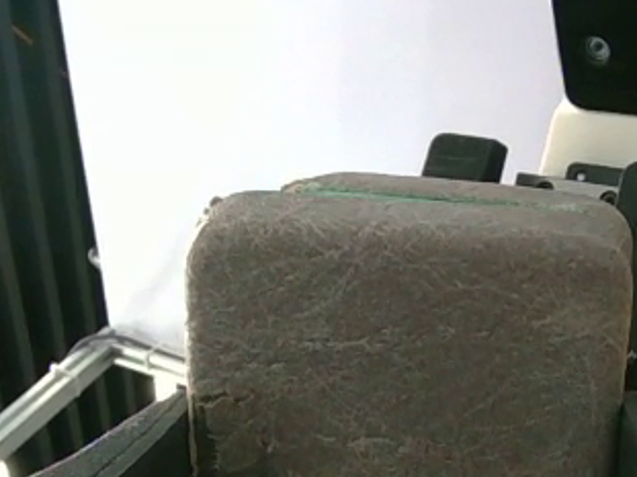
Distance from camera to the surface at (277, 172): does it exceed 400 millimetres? yes
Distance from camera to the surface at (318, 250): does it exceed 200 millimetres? no
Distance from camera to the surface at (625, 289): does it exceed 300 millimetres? no
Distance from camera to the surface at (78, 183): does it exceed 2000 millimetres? yes
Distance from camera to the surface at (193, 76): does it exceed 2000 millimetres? no
